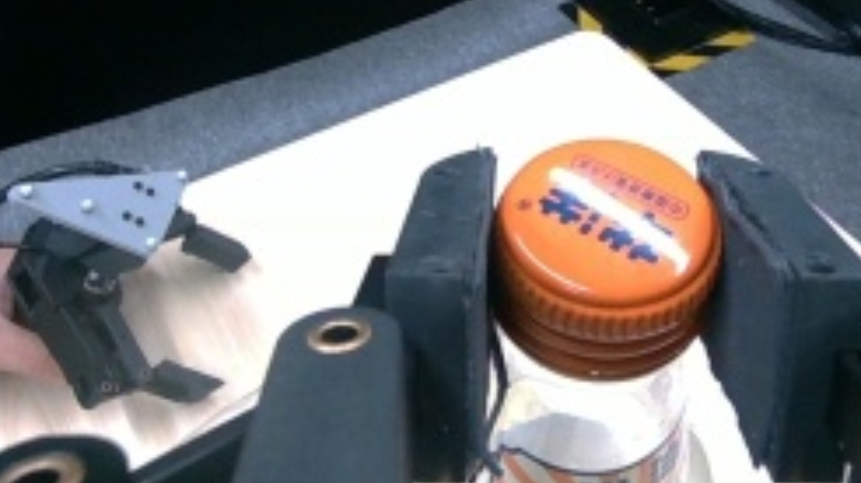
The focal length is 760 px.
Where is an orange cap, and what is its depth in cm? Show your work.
Position in the image: (607, 218)
Edge pixels: (607, 141), (607, 376)
Span in the image = 376 − 141 = 235 px
Physical span ≈ 3.0 cm
Depth = focal length × physical span / span in the image = 760 × 3.0 / 235 = 9.7 cm
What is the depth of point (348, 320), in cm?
7.1
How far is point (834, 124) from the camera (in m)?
1.61
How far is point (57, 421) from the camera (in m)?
0.44
